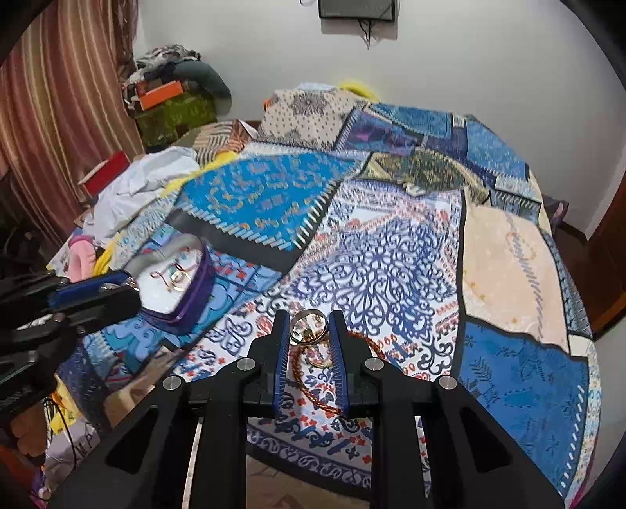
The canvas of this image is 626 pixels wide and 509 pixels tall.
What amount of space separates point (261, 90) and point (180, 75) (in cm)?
55.9

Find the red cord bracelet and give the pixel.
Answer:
[309, 382]

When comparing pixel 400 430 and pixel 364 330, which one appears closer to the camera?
pixel 400 430

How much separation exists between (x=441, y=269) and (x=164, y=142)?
5.773ft

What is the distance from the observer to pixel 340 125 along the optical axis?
1.772 ft

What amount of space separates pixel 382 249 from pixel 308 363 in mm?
105

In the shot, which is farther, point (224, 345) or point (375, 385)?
point (224, 345)

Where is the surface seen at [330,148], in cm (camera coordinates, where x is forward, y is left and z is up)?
(51.9, -5.9, 25.5)

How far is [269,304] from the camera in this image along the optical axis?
17.1 cm

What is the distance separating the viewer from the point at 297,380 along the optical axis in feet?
0.437

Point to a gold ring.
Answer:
(309,324)

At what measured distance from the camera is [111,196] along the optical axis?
620 mm

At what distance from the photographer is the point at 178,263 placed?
8.73 inches

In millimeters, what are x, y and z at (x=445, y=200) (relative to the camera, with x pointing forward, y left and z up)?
(229, -156, 65)

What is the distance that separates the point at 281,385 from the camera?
0.252ft

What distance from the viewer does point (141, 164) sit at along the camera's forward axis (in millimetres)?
720

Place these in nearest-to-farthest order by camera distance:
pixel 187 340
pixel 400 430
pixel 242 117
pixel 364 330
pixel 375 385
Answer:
pixel 400 430 → pixel 375 385 → pixel 364 330 → pixel 187 340 → pixel 242 117

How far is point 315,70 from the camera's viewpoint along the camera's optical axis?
3.673ft

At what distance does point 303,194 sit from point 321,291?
17.5cm
